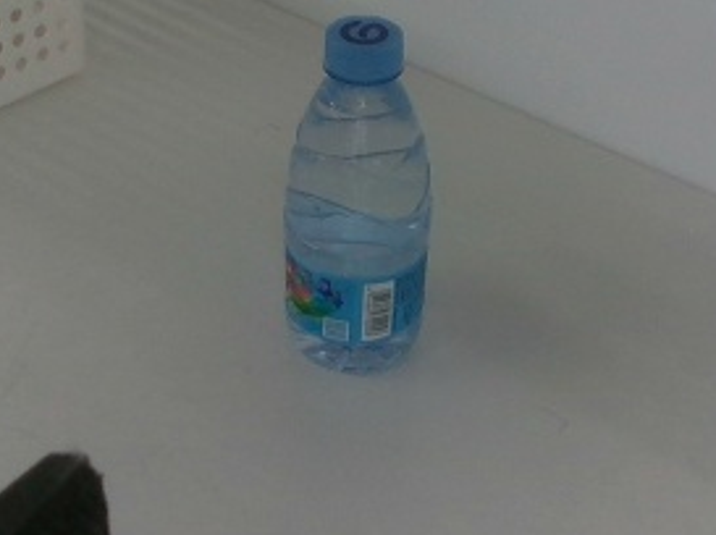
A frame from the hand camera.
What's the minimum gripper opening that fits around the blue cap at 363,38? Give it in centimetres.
3.0 centimetres
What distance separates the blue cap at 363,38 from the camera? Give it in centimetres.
47.3 centimetres
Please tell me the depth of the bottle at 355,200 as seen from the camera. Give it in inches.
19.1 inches
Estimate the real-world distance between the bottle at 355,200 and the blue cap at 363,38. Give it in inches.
2.6 inches
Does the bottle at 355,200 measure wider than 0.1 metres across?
No
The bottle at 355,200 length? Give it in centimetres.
15.9 centimetres
